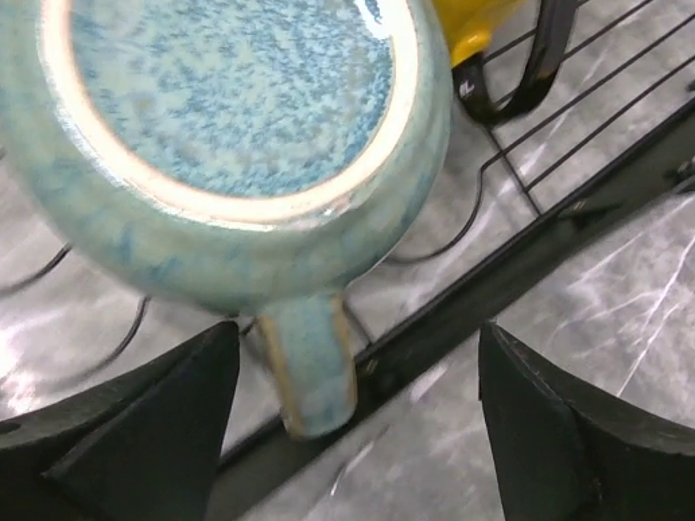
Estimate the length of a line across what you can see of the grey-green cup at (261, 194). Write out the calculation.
Actual span ≈ 8.0 cm
Opposite edges: (32, 194), (427, 194)
Span in the image = 427 - 32 = 395 px
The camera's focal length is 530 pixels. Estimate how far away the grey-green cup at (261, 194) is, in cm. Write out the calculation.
Distance = focal length * actual span / span in the image = 530 * 8.0 / 395 = 10.7 cm
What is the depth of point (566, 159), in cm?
25.2
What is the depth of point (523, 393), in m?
0.101
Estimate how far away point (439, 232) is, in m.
0.232
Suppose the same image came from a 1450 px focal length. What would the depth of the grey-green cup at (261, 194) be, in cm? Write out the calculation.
Distance = focal length * actual span / span in the image = 1450 * 8.0 / 395 = 29.4 cm
